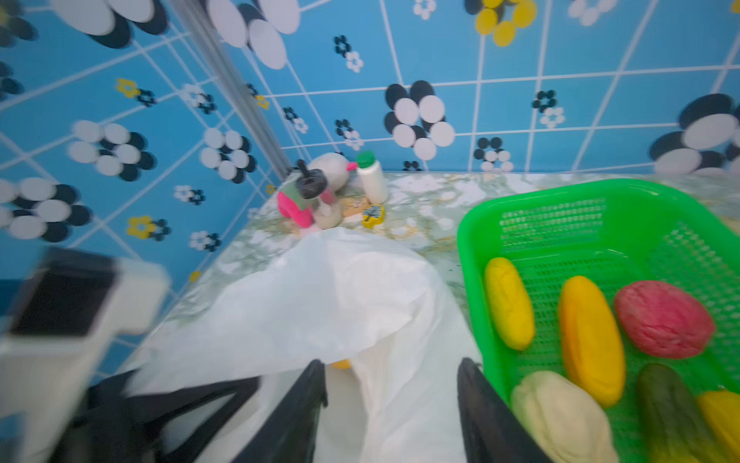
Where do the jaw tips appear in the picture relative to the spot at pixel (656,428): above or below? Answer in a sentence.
The jaw tips appear above the spot at pixel (656,428) in the picture.

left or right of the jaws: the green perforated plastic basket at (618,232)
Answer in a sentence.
To center on the green perforated plastic basket at (618,232), the arm must translate right.

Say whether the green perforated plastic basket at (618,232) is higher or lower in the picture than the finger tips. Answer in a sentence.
The green perforated plastic basket at (618,232) is higher in the picture.

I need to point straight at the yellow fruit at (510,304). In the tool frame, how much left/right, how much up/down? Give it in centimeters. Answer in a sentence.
In the gripper frame, pointing the fingers straight at the yellow fruit at (510,304) calls for a shift of 15.6 cm right and 13.6 cm down.

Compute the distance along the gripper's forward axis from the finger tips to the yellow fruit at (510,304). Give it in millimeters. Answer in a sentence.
The axial distance from the jaws to the yellow fruit at (510,304) is 186 mm.

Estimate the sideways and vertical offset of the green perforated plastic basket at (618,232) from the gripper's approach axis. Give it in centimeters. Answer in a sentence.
To center the green perforated plastic basket at (618,232) on the tool axis, the gripper moves 31.8 cm right and 7.6 cm down.

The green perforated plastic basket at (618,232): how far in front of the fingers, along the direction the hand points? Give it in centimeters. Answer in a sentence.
Counting only the direction the gripper points, the green perforated plastic basket at (618,232) is ahead of the jaw tips by 25.2 cm.

